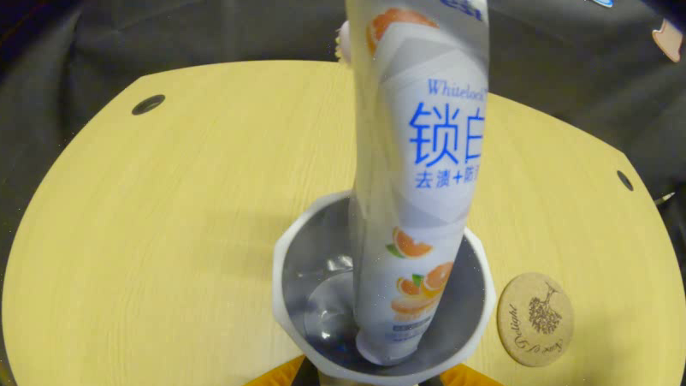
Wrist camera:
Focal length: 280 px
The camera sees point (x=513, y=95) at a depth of 445 millimetres.
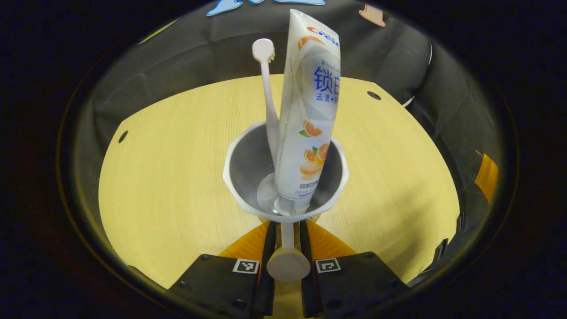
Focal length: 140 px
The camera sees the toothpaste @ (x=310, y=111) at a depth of 69 millimetres.
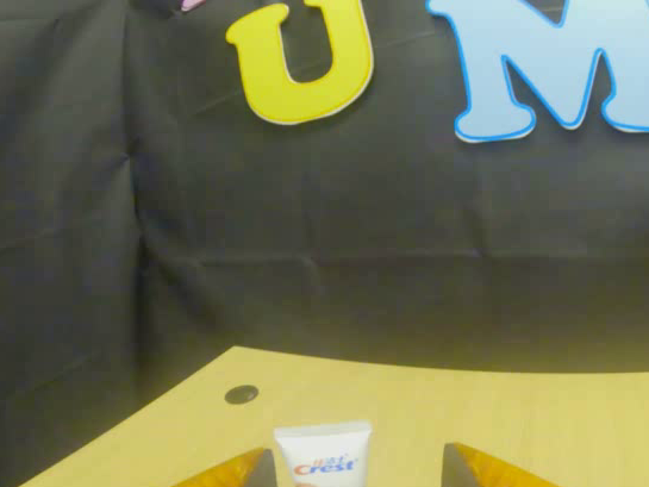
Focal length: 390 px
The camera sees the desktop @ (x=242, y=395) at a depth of 522 millimetres.
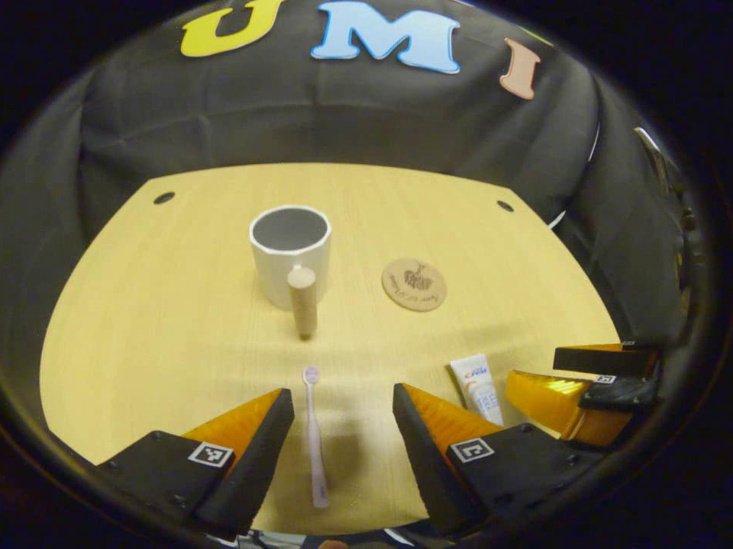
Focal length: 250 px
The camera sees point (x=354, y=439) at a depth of 181 millimetres.
